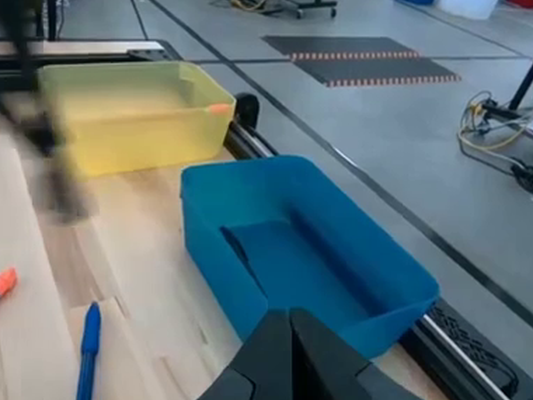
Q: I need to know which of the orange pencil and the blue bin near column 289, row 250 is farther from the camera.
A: the blue bin
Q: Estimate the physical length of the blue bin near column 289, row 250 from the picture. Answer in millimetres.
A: 204 millimeters
